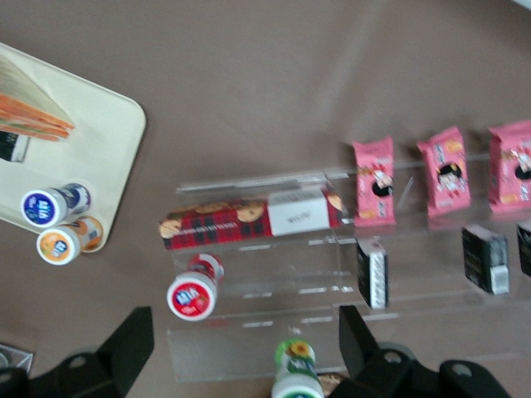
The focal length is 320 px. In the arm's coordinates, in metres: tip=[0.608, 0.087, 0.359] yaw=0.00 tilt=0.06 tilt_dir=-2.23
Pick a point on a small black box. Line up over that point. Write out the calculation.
Small black box: at (484, 245)
Going straight down, the gripper lands at: (269, 206)
Error right in the image ≈ 0.259 m
Error up in the image ≈ -0.046 m
Image right, in the arm's axes = (cos(yaw), sin(yaw)) = (cos(0.00), sin(0.00)) = (1.000, 0.000)
Image up, in the arm's axes = (-sin(yaw), cos(yaw)) = (0.000, 1.000)
Move = error right * image right + error up * image up = 0.259 * (1.000, 0.000) + (-0.046) * (0.000, 1.000) = (0.259, -0.046) m
Goal = tip + move = (0.608, 0.087) + (0.259, -0.046) = (0.867, 0.041) m
Distance to move = sqrt(0.259^2 + (-0.046)^2) = 0.263 m
Already lined up (within 0.02 m)? 0.263 >= 0.02, so no
